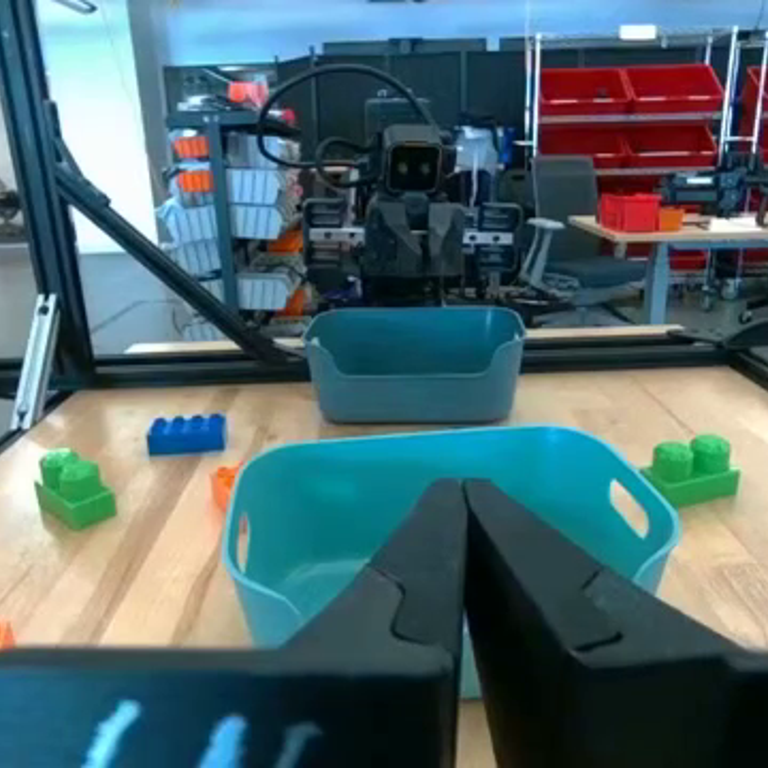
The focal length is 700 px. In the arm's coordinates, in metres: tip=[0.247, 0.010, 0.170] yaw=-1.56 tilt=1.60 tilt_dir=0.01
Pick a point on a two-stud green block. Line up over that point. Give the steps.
Two-stud green block: at (77, 502)
Where the gripper would land: below the picture
Offset right in the picture ≈ -0.234 m
Offset up in the picture ≈ 0.323 m
Picture right, in the arm's axes = (cos(yaw), sin(yaw)) = (cos(-1.56), sin(-1.56)) = (0.011, -1.000)
Picture up, in the arm's axes = (-sin(yaw), cos(yaw)) = (1.000, 0.011)
Move = offset right * picture right + offset up * picture up = -0.234 * (0.011, -1.000) + 0.323 * (1.000, 0.011) = (0.320, 0.238) m
New position = tip + move = (0.247, 0.010) + (0.320, 0.238) = (0.567, 0.248) m
Length of the move = sqrt(0.320^2 + 0.238^2) = 0.399 m
Lined up before moving (within 0.02 m)? 0.399 >= 0.02, so no
